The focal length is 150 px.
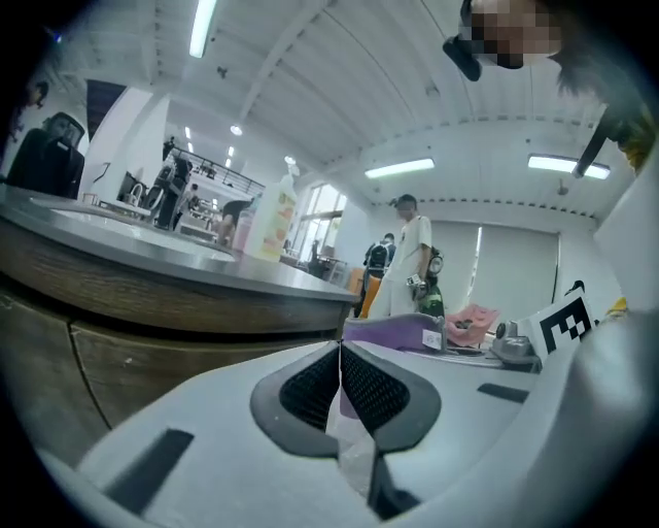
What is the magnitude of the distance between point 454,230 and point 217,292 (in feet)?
12.97

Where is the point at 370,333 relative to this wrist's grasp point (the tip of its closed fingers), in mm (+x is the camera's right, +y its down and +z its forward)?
(27, 20, 43)

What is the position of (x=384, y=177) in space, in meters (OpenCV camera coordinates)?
(1.013, -1.803, 2.966)

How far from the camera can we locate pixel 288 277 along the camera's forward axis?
0.23 m

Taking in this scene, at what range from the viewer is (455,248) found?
2.86 metres

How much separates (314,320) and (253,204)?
17.11 inches

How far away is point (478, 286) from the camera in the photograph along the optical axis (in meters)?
2.44

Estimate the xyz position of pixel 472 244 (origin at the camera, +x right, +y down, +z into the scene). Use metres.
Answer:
(2.813, -0.390, 2.629)

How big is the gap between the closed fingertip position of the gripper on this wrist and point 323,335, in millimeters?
155

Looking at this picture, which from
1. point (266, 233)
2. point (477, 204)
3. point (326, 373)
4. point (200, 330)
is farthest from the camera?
point (477, 204)

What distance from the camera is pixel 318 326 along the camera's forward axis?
9.01 inches

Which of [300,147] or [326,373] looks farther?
[300,147]

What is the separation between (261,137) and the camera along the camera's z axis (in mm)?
2117

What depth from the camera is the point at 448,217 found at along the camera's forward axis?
9.592 feet

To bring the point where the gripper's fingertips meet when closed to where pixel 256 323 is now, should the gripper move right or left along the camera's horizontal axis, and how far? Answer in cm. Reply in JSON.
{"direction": "left", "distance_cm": 9.8}

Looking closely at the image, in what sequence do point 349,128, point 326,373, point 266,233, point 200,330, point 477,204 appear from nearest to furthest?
point 326,373
point 200,330
point 266,233
point 349,128
point 477,204

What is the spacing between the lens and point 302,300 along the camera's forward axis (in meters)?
0.20

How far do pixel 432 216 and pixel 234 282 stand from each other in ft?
13.01

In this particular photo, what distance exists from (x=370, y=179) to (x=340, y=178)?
0.70 m

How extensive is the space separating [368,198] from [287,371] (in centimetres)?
452.4

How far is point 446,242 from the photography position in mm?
3005

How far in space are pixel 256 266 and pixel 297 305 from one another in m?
0.11

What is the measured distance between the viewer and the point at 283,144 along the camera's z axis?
2.40 m

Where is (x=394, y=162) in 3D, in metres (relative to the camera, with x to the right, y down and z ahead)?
(1.020, -1.766, 2.353)

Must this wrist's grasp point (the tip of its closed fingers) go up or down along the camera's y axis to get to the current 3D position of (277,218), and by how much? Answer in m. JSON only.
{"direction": "up", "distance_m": 0.178}

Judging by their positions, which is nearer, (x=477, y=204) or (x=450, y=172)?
(x=450, y=172)
